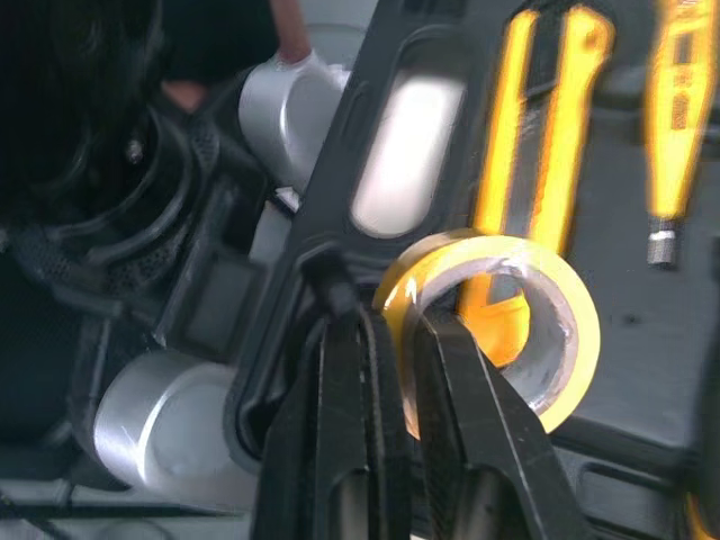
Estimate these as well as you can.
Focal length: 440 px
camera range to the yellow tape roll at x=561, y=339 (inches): 3.6
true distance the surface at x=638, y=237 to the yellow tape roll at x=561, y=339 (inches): 2.3
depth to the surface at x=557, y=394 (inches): 3.6
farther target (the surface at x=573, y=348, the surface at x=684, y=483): surface at x=684, y=483
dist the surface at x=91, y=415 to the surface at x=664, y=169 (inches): 12.2
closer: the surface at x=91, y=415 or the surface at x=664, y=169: surface at x=664, y=169
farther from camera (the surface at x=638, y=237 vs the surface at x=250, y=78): surface at x=250, y=78
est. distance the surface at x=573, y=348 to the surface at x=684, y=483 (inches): 2.3
